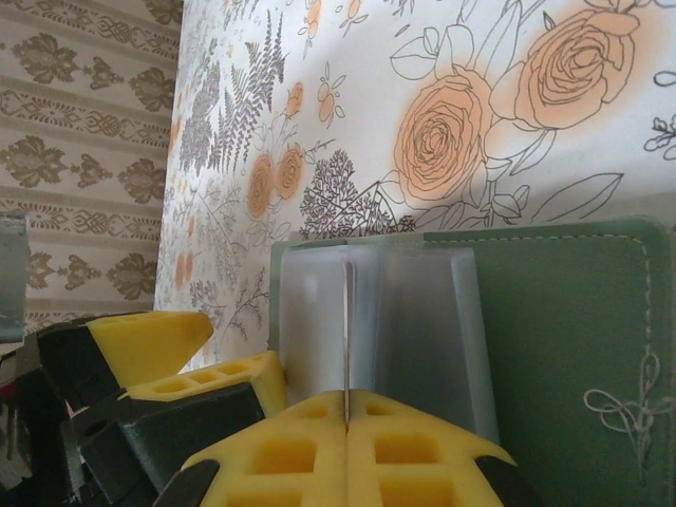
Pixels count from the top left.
Input: Horizontal centring check: should the stitched flourish seen at (623, 407) move left or right, with the camera held still?
Output: Left.
Input: From the stitched flourish seen at (623, 407) to the sage-green card holder seen at (549, 338): what is the 3D move in camera-relative left/right, up/down and forward/back? [centimetres]
Output: Left by 0.8 cm; up by 1.0 cm; forward by 1.2 cm.
